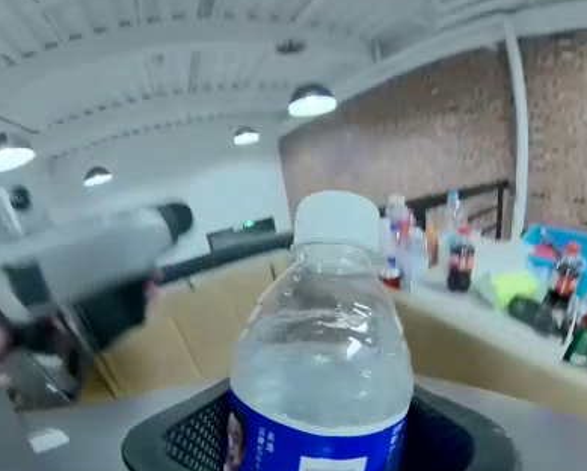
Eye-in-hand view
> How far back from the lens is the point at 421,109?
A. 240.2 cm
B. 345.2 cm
A
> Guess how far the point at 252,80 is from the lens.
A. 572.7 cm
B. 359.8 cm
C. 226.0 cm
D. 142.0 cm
B
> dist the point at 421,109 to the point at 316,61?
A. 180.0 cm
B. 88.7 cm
A
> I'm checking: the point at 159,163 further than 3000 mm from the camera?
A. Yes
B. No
A
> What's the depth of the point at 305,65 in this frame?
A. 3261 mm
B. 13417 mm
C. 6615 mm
A
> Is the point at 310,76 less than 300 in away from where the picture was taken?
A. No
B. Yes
B
